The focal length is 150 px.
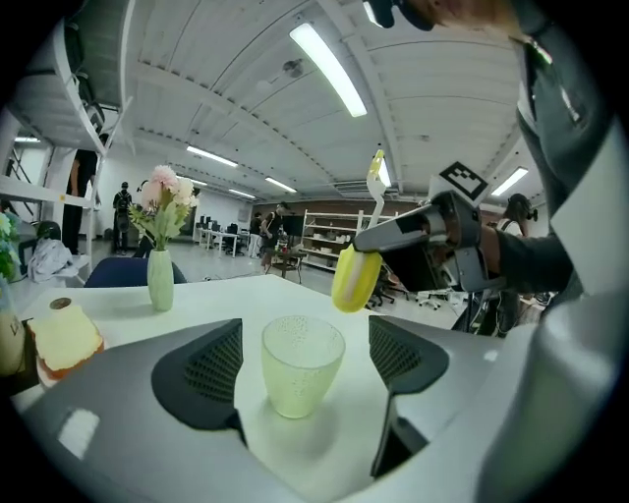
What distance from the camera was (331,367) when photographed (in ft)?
0.335

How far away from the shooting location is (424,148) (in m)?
1.917

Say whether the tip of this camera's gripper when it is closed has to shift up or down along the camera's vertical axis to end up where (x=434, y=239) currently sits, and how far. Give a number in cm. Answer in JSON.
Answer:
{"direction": "up", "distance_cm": 6.3}

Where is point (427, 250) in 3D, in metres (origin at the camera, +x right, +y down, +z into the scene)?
(0.149, 0.002, 0.159)

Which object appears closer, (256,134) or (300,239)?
(256,134)

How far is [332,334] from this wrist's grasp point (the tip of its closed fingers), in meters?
0.048

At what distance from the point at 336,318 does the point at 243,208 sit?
5.604 metres

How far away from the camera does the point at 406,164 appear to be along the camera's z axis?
2.538 metres

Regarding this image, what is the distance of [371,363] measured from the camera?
19.8 cm

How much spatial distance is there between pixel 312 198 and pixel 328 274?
8.482ft

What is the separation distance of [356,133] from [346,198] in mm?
2421

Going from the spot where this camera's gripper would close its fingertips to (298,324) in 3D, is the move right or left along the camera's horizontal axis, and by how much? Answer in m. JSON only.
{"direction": "left", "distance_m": 0.021}

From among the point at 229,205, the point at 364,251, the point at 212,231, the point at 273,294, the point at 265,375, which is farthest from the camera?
the point at 229,205

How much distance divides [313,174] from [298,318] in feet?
14.247

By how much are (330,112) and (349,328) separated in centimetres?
262.4

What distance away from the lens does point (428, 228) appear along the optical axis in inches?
4.83

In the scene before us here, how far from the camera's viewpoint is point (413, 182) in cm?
310.8

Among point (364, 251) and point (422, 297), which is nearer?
point (364, 251)

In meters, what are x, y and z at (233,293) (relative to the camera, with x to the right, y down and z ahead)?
(-0.223, 0.131, 0.391)

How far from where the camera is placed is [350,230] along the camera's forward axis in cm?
414.1

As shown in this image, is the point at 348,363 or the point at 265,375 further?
the point at 348,363

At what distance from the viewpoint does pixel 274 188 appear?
4970 mm

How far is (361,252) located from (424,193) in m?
4.794

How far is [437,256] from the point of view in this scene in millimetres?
150

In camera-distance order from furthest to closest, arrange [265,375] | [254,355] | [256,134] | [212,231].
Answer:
[212,231] → [256,134] → [254,355] → [265,375]

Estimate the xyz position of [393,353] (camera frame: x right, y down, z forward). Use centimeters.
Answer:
(4.2, 5.3, 5.9)

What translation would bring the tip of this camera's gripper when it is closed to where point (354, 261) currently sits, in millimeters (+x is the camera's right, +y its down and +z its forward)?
(42, -38, 54)
